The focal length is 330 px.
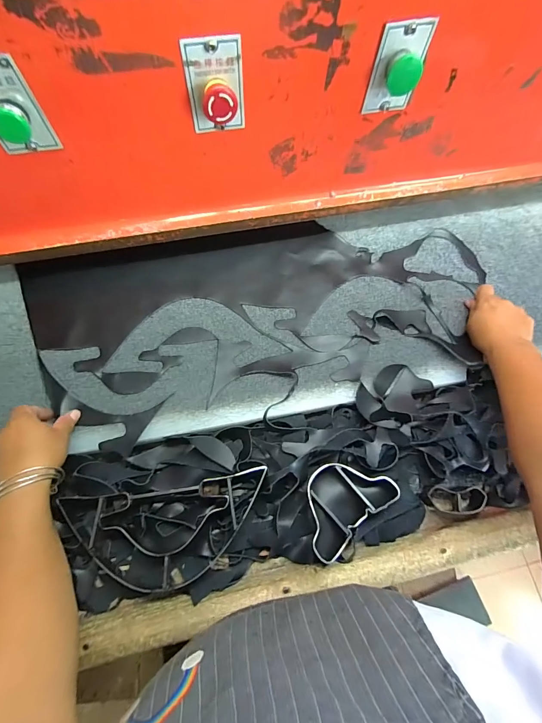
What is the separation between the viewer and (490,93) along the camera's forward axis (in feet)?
1.439

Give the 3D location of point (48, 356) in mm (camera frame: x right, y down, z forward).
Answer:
(-335, -7, 500)

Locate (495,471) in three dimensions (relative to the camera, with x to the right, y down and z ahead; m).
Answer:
(0.317, 0.155, 0.470)

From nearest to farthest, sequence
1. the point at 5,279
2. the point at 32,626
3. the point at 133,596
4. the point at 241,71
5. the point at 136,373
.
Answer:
the point at 32,626, the point at 241,71, the point at 133,596, the point at 136,373, the point at 5,279

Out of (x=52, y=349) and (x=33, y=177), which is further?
(x=52, y=349)

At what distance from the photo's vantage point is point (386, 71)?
38.3 centimetres

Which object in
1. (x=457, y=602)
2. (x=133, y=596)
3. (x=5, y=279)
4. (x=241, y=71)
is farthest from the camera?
(x=457, y=602)

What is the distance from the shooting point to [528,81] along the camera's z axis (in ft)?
1.440

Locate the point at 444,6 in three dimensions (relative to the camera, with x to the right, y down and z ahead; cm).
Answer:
(17.7, -36.1, 33.8)

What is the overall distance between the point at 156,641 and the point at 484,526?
0.422m

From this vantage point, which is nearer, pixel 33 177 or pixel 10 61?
pixel 10 61

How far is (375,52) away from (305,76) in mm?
79

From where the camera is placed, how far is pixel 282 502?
460mm

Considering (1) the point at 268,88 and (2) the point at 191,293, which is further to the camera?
(2) the point at 191,293

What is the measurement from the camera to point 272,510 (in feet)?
1.483

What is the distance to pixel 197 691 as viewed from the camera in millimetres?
216

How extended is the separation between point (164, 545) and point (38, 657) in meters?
0.154

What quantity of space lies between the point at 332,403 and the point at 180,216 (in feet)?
1.206

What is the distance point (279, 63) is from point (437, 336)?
41.9cm

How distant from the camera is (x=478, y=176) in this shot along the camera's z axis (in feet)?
1.840

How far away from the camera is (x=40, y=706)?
26.6 cm

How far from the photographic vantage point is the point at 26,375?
488 mm
